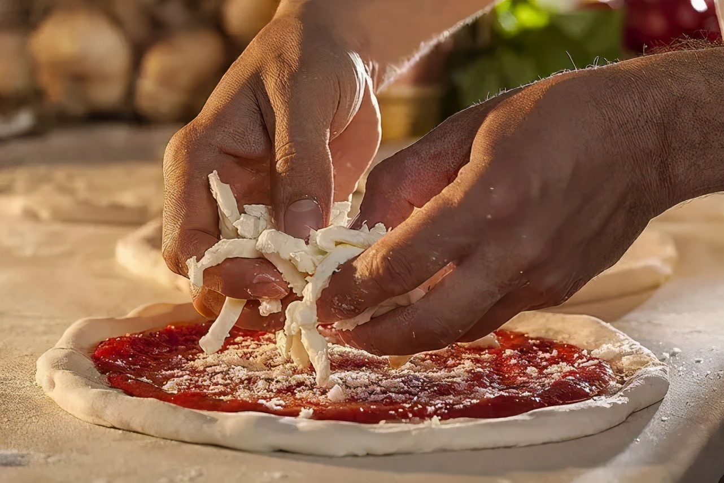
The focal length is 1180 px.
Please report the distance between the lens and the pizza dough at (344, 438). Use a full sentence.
Relative to the camera, the pizza dough at (344, 438) sits at a depth of 48 centimetres.
